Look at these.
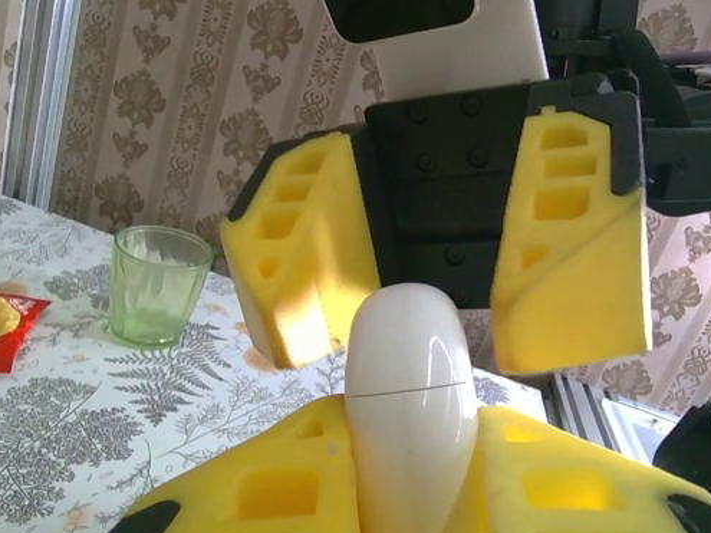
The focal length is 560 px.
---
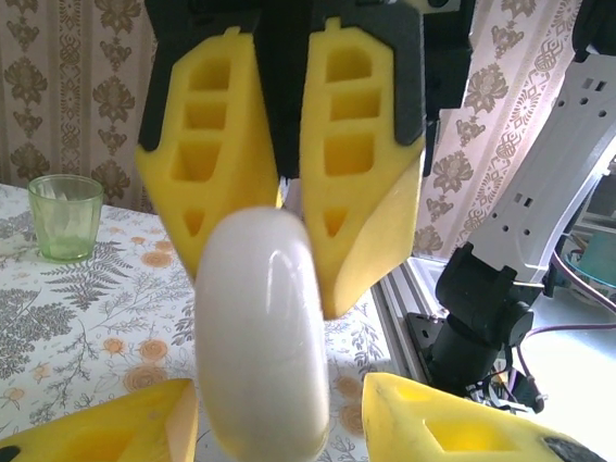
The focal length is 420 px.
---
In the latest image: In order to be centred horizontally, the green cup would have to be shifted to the right.
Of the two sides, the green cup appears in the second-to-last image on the left.
